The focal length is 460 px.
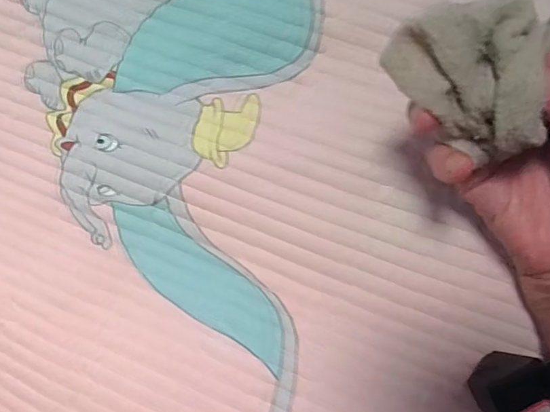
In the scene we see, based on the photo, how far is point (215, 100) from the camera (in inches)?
11.62

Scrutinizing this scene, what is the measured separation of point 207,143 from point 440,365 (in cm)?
19.4

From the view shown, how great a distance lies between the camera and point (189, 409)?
273 mm

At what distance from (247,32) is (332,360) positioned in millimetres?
208

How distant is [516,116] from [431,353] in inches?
5.81

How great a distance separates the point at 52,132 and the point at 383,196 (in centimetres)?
22.5

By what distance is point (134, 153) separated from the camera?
30.1 centimetres

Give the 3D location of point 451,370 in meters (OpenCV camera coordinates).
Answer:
(0.102, 0.095, 0.261)

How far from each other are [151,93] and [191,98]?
0.029m

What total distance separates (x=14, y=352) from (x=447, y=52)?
30.2 centimetres

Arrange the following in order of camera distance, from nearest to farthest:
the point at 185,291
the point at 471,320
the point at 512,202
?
the point at 512,202
the point at 471,320
the point at 185,291

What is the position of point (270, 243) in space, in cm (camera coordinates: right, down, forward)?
(-0.3, 2.3, 28.6)

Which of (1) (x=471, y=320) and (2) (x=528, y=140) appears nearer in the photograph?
(2) (x=528, y=140)

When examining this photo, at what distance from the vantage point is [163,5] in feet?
0.995

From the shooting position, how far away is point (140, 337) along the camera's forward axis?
0.285 metres

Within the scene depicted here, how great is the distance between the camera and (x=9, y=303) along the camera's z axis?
299 millimetres

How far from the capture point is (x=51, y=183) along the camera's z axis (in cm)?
31.3

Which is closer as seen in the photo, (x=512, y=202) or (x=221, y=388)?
(x=512, y=202)

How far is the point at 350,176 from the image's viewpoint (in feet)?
0.908

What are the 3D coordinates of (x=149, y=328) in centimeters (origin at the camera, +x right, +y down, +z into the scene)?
(-7.9, 7.6, 28.5)

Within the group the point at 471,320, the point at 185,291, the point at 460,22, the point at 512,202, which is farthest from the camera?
the point at 185,291

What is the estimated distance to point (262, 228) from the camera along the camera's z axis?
28.7 centimetres

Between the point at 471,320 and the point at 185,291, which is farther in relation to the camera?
the point at 185,291
